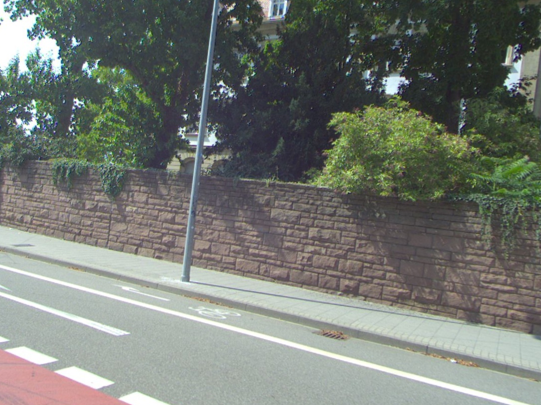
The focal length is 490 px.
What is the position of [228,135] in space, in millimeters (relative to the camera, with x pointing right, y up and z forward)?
(-1333, 1993, 15377)

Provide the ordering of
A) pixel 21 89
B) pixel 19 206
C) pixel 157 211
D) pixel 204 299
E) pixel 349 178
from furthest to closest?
pixel 21 89 → pixel 19 206 → pixel 157 211 → pixel 349 178 → pixel 204 299

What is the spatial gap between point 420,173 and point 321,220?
2.31 meters

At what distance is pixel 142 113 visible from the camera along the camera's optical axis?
16094mm

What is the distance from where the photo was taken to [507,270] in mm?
10226

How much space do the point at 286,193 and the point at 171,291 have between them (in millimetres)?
3968

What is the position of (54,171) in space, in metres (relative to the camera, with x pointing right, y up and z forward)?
(-6.97, 0.98, 15.18)

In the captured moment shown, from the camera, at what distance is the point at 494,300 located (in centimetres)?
1029

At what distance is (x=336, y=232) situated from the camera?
11.5m

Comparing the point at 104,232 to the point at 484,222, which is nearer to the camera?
the point at 484,222

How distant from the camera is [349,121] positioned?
11.4m

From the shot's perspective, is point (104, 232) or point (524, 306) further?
point (104, 232)

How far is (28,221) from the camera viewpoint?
15.9 metres

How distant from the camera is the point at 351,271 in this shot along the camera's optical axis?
37.2 ft

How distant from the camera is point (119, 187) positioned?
14086 millimetres

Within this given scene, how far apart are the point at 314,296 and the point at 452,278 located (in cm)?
273

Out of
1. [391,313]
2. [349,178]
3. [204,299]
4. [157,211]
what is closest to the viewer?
[204,299]

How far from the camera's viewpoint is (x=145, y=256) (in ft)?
44.2

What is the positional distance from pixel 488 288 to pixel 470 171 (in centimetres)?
273

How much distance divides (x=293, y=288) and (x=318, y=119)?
7.48 m

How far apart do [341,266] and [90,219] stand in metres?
7.81

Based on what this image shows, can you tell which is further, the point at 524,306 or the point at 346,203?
the point at 346,203

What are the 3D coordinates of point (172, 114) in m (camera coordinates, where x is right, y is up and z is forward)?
(-3.39, 2.92, 16.85)
